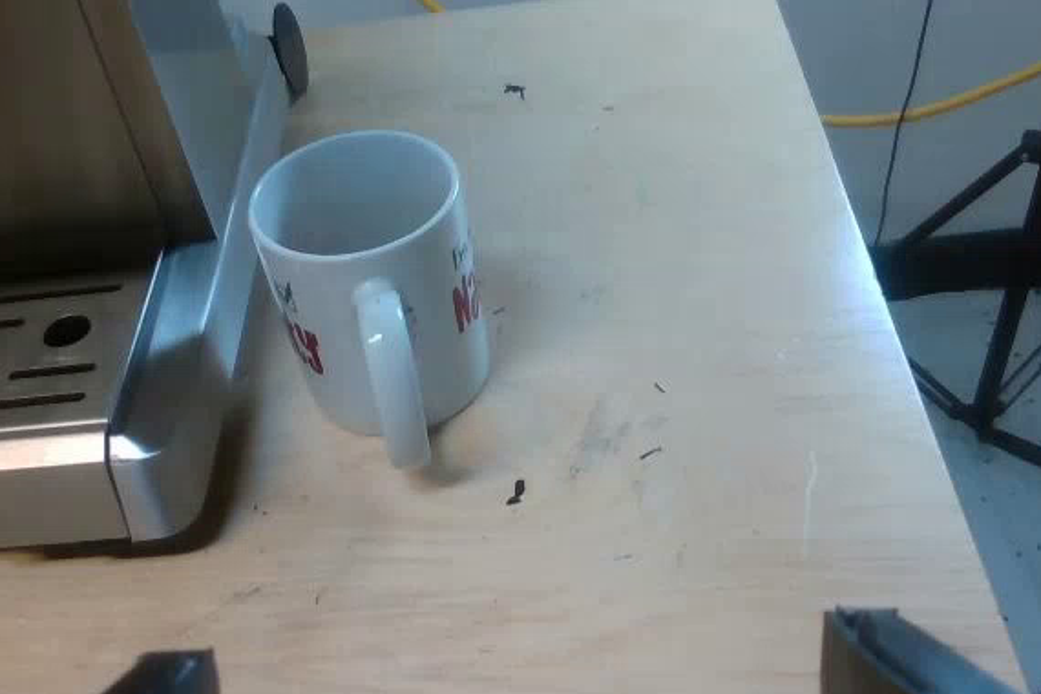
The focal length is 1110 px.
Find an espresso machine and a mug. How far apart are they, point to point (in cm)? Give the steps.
Espresso machine: at (172, 420), depth ≈ 41.4 cm
Mug: at (364, 271), depth ≈ 40.0 cm
Difference in the image plane ≈ 9.0 cm
Depth difference = 41.4 - 40.0 = 1.4 cm
Distance = sqrt(difference in the image plane^2 + depth difference^2) = sqrt(9.0^2 + 1.4^2) = 9.1 cm
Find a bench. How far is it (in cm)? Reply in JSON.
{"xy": [627, 601], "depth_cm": 39.9}
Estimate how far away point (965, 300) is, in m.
1.486
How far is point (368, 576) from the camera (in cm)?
42.0
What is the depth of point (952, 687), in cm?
9.2
